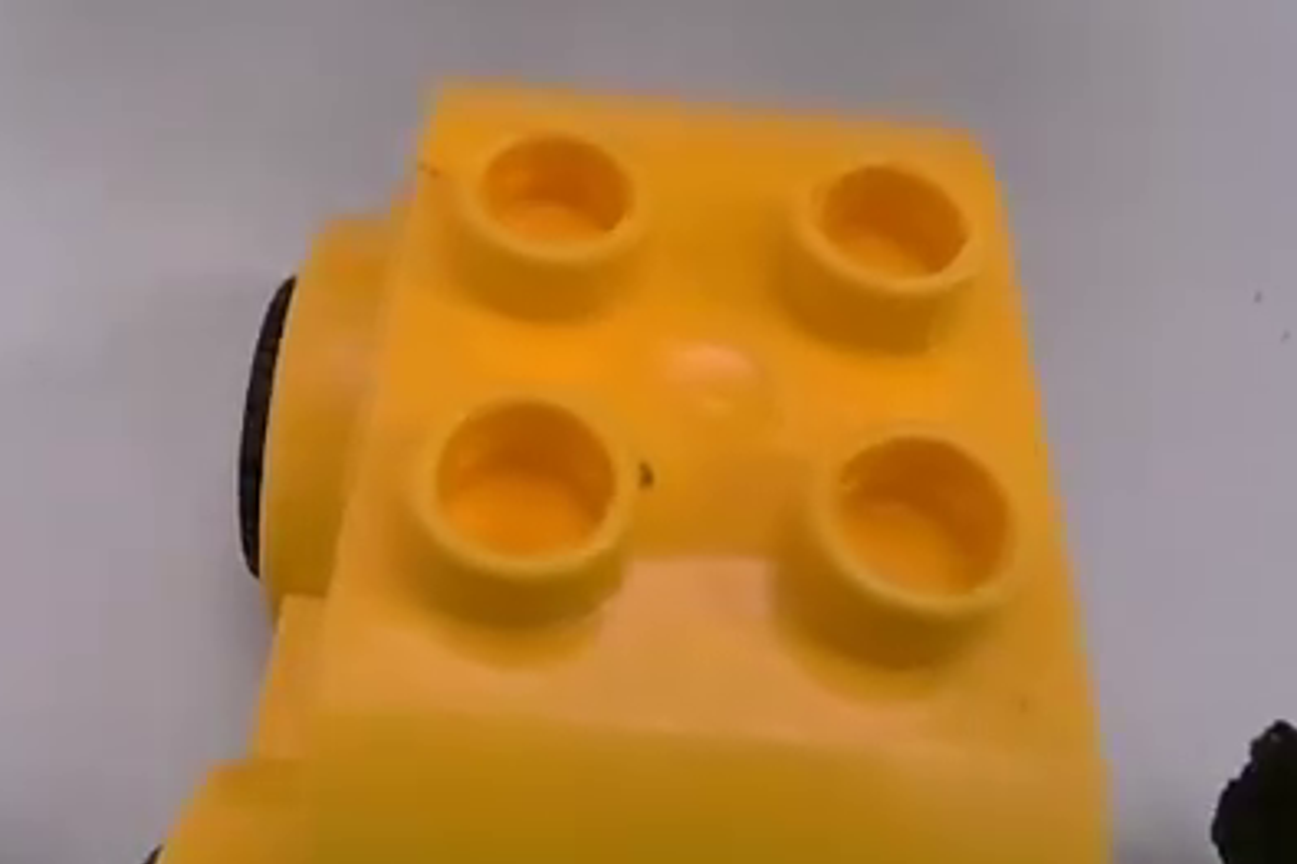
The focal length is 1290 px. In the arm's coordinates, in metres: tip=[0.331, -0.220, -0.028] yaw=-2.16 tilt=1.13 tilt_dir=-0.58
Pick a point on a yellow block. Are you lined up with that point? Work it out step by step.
Yellow block: at (671, 796)
Going straight down, the gripper lands at: (556, 816)
Offset right in the picture: about 0.006 m
Offset up in the picture: about -0.011 m
Picture right, in the arm's axes = (cos(yaw), sin(yaw)) = (cos(-2.16), sin(-2.16)) = (-0.556, -0.831)
Picture up, in the arm's axes = (-sin(yaw), cos(yaw)) = (0.831, -0.556)
Move = offset right * picture right + offset up * picture up = 0.006 * (-0.556, -0.831) + (-0.011) * (0.831, -0.556) = (-0.012, 0.001) m
Target = tip + move = (0.331, -0.220) + (-0.012, 0.001) = (0.319, -0.219) m
Distance to move = sqrt((-0.012)^2 + 0.001^2) = 0.012 m
Lined up (within 0.02 m)? 0.012 < 0.02, so yes
